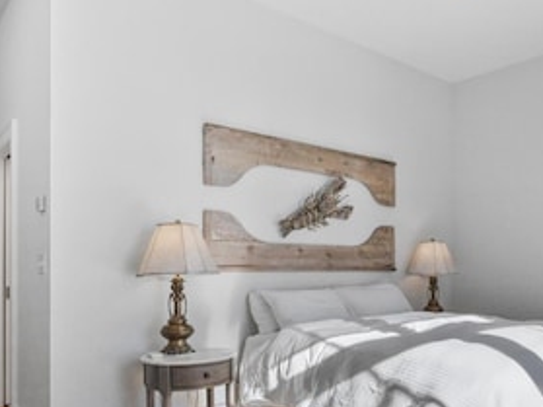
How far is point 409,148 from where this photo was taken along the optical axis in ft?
17.1

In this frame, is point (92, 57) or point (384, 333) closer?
point (384, 333)

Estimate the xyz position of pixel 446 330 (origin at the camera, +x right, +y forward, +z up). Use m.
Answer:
(1.01, 3.01, -0.73)

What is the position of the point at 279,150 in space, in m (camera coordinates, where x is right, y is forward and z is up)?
(0.09, 4.29, 0.38)

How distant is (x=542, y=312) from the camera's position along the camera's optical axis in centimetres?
444

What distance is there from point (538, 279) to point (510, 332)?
2037 millimetres

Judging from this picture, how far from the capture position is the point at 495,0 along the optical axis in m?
3.95

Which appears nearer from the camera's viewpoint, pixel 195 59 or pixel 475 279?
pixel 195 59

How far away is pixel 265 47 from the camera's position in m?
4.35

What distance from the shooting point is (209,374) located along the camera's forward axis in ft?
10.3

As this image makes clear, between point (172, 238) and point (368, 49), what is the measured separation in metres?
2.69

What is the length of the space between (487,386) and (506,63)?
12.5 ft

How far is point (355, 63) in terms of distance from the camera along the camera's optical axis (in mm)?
4889

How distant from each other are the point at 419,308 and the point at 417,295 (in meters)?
0.14

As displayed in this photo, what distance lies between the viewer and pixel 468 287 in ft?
16.9

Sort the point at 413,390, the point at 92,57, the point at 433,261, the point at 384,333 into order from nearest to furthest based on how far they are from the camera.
1. the point at 413,390
2. the point at 384,333
3. the point at 92,57
4. the point at 433,261

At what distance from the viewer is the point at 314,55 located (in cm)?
462

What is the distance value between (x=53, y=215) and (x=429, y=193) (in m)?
3.36

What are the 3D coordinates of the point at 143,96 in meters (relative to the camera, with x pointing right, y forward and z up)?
(-0.74, 3.73, 0.63)

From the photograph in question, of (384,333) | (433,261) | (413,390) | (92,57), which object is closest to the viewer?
(413,390)

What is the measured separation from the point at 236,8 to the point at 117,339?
2.40m

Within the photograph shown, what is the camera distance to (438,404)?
2.16 m

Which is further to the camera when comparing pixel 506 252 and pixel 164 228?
pixel 506 252
